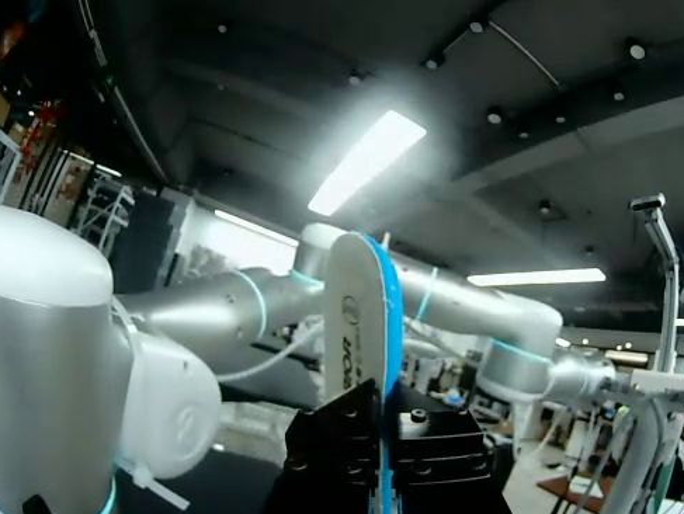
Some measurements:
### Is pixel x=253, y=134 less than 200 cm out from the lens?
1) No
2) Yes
1

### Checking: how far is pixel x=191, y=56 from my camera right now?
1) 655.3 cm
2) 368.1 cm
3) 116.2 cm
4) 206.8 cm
4

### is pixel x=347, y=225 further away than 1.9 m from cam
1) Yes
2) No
1

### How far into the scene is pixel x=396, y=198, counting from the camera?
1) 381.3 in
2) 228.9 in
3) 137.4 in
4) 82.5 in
3

